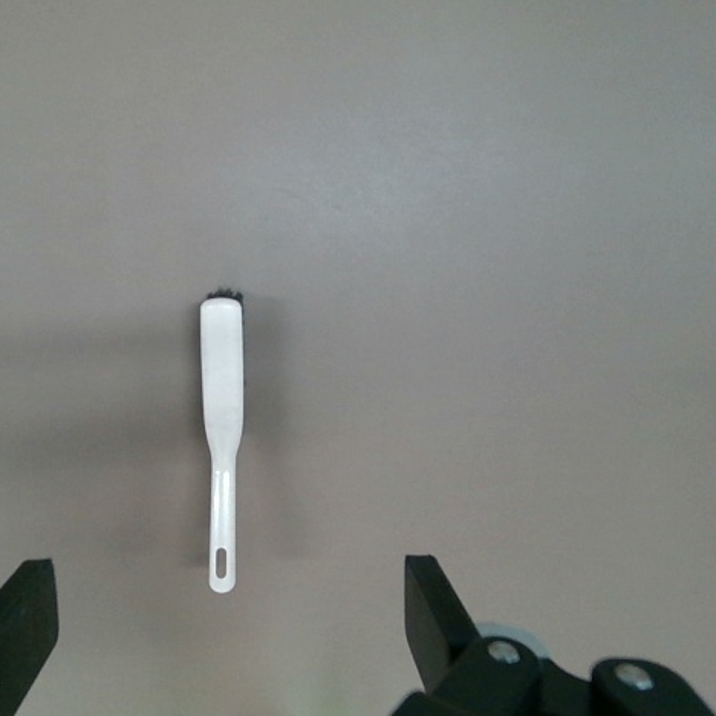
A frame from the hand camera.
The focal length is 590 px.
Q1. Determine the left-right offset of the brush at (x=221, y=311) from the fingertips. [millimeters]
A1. Left by 31 millimeters.

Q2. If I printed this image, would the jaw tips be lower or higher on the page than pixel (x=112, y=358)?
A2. Lower.

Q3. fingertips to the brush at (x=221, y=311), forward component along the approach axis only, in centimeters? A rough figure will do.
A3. Around 40 centimeters.

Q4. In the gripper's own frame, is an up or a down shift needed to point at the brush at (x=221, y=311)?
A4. Up.

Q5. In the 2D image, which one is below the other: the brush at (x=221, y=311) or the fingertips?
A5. The fingertips.

